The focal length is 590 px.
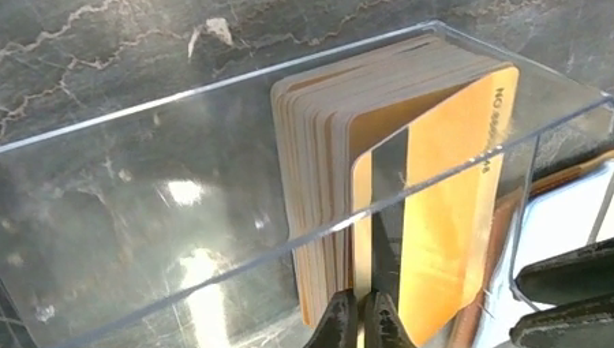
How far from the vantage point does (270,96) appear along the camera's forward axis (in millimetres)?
155

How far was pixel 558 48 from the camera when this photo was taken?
21.2 cm

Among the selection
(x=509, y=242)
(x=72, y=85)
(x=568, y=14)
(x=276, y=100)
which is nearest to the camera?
(x=72, y=85)

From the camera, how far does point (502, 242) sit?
0.237m

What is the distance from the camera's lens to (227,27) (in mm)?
145

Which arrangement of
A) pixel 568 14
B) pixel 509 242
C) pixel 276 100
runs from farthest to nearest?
1. pixel 509 242
2. pixel 568 14
3. pixel 276 100

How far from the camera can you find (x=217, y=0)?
0.140 m

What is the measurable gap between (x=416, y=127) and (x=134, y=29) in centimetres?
6.6

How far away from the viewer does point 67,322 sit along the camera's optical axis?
158 mm

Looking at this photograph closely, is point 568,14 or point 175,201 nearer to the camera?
point 175,201

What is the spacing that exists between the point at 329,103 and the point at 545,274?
0.095 m

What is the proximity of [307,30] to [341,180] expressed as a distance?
4.3 cm

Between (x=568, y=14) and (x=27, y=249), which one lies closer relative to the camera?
(x=27, y=249)

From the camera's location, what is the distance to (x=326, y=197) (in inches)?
5.67

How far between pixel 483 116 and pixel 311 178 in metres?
0.047

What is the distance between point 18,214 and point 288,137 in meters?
0.064

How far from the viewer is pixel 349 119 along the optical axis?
0.132m

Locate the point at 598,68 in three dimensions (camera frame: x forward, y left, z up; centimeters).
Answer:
(23.1, -11.7, 4.3)

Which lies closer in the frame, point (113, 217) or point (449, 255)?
point (113, 217)

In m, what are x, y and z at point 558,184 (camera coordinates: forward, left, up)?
(0.243, -0.108, -0.004)

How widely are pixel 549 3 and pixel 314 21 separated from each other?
9.2 centimetres

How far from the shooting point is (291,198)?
163 mm

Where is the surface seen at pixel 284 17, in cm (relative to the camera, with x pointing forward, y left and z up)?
(15.1, 0.5, 3.8)
